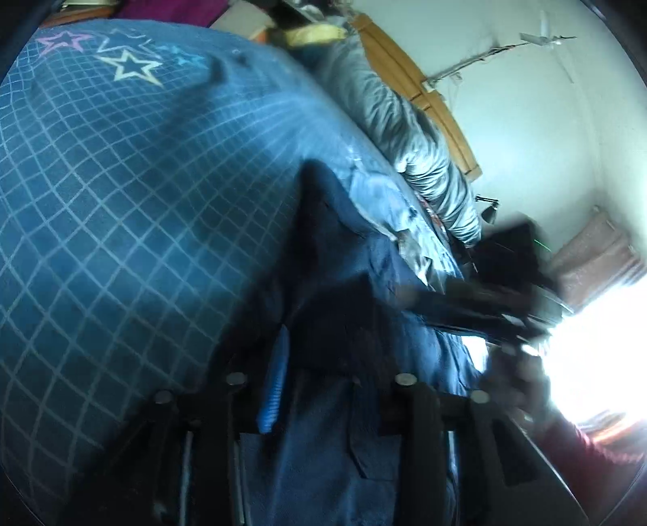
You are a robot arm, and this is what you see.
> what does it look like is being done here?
handling dark clothing on a bed
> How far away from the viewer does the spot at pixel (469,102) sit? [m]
approximately 1.29 meters
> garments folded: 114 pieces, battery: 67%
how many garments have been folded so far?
114 pieces have been folded.
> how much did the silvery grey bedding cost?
can't tell from the photo
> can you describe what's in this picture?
a tilted, slightly blurry view of a bed with a blue patterned cover, dark navy clothing in front of the gripper, bunched grey bedding, a curved wooden piece by a pale wall, and bright light on the right.
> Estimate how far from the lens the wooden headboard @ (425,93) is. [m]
approximately 1.31 meters
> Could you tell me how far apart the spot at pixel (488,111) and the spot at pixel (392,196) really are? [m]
approximately 1.65 meters
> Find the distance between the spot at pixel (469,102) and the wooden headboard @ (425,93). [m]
approximately 0.38 meters
